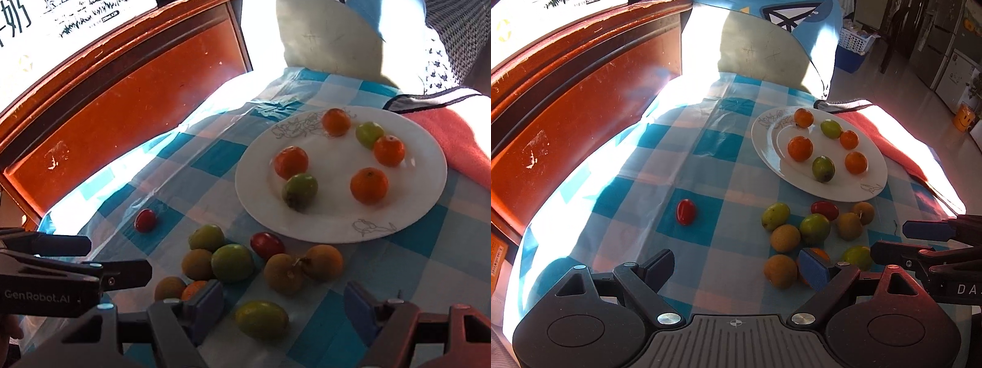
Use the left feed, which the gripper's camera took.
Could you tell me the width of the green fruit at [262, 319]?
37 mm
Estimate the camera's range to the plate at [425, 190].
236 mm
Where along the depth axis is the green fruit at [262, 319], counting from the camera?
187 mm
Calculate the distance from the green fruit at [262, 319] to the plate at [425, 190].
167 mm
